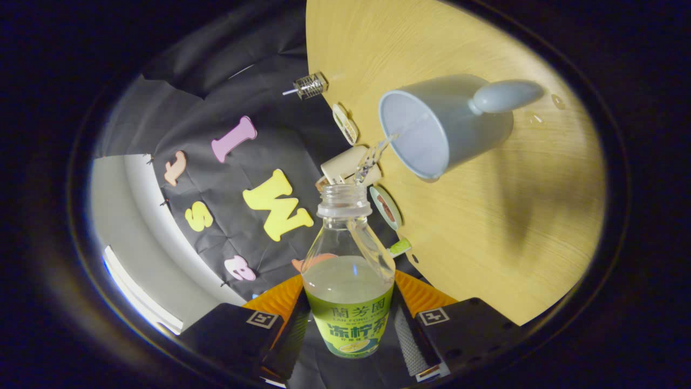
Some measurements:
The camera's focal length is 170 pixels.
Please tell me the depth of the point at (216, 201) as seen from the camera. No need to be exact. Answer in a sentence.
I'd say 76 cm.
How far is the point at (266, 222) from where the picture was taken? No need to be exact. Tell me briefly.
About 81 cm.
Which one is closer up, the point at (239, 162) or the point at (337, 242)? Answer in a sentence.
The point at (337, 242) is closer to the camera.
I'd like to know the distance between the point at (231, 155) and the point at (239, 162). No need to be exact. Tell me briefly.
Straight line: 7 cm.
